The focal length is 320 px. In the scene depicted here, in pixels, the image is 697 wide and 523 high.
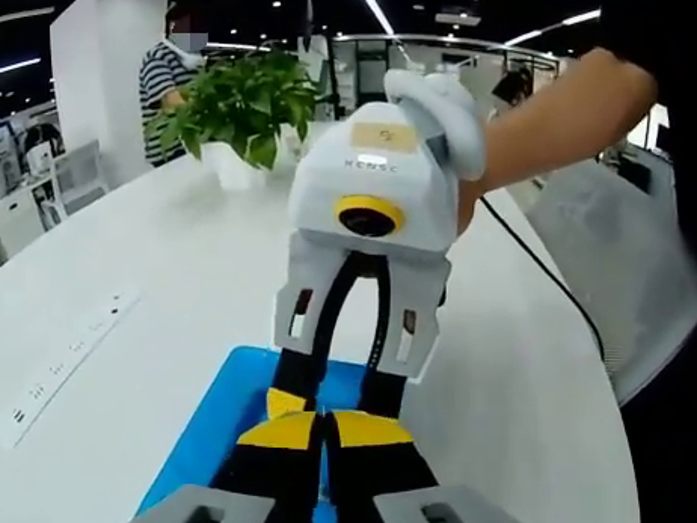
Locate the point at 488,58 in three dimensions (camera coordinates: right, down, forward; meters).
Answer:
(2.662, -3.749, 4.614)

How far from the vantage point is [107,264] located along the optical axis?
0.438 metres

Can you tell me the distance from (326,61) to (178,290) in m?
1.836

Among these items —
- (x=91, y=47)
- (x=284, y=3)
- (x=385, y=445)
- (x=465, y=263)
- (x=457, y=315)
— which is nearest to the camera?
(x=385, y=445)

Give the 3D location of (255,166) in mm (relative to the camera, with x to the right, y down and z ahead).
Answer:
(-199, -208, 652)

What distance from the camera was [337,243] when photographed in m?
0.161

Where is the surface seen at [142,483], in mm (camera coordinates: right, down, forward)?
(-153, 171, 161)

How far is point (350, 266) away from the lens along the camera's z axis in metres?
0.171

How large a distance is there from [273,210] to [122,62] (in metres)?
3.034

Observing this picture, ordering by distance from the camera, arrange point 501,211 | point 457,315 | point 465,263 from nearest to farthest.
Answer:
point 457,315 → point 465,263 → point 501,211

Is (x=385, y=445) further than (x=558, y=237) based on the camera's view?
No

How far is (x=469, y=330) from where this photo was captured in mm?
313

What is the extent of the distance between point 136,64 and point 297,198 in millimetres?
3473

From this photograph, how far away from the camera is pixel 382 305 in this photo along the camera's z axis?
16.4cm

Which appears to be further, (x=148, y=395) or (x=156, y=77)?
(x=156, y=77)

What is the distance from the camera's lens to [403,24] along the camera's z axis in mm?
4569

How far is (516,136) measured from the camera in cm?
19.5

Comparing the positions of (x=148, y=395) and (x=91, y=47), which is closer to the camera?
(x=148, y=395)

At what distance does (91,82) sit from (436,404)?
342.8cm

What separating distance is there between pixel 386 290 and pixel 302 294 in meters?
0.045

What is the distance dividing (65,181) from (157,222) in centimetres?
202.6

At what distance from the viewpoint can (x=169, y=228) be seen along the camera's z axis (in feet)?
1.785

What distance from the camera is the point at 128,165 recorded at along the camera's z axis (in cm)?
237.7
